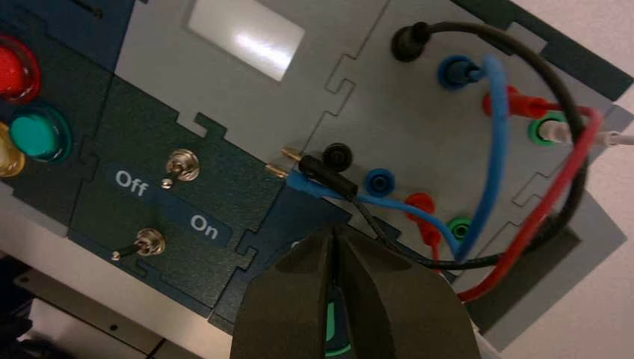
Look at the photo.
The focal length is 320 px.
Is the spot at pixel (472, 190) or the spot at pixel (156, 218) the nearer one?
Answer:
The spot at pixel (472, 190).
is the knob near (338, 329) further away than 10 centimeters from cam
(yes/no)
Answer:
Yes.
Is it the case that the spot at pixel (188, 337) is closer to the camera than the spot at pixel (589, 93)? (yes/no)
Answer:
No.
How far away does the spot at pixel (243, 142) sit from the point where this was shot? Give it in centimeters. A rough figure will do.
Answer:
Approximately 16 centimeters.
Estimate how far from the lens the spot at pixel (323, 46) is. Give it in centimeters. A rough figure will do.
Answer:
Approximately 14 centimeters.
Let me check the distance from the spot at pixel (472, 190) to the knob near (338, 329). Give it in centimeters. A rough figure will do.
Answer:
Approximately 9 centimeters.
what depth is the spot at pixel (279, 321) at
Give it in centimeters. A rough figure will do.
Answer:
Approximately 7 centimeters.
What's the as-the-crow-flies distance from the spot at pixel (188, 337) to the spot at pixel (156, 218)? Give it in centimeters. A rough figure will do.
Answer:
Approximately 21 centimeters.
